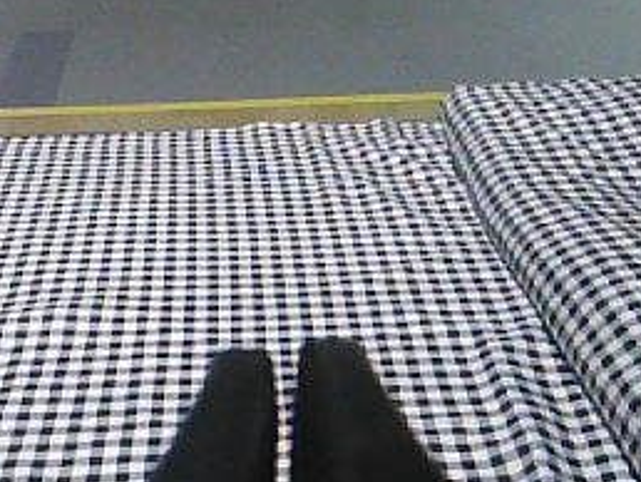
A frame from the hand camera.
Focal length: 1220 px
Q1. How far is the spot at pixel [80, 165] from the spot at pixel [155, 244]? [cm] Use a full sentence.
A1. In the real scene, the spot at pixel [80, 165] and the spot at pixel [155, 244] are separated by 23.8 centimetres, point to point.

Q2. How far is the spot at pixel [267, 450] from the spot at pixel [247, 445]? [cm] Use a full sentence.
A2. In the real scene, the spot at pixel [267, 450] and the spot at pixel [247, 445] are separated by 0.7 centimetres, point to point.

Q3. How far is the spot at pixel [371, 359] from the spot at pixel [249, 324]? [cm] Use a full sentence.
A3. In the real scene, the spot at pixel [371, 359] and the spot at pixel [249, 324] are separated by 12.2 centimetres, point to point.

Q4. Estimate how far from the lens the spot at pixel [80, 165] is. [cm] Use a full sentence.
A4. The spot at pixel [80, 165] lies at roughly 140.9 centimetres from the camera.

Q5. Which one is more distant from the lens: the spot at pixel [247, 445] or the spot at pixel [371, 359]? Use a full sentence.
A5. In terms of distance to the camera, between the spot at pixel [247, 445] and the spot at pixel [371, 359] the larger belongs to the spot at pixel [371, 359].

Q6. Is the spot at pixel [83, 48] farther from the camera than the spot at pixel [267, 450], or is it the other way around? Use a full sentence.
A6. Between the spot at pixel [267, 450] and the spot at pixel [83, 48], the one that lies farther from the camera is the spot at pixel [83, 48].

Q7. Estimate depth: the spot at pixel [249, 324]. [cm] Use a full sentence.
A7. The camera is separated from the spot at pixel [249, 324] by 108.0 centimetres.

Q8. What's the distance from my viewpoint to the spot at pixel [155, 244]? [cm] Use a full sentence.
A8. In camera coordinates, the spot at pixel [155, 244] has a depth of 122.0 centimetres.

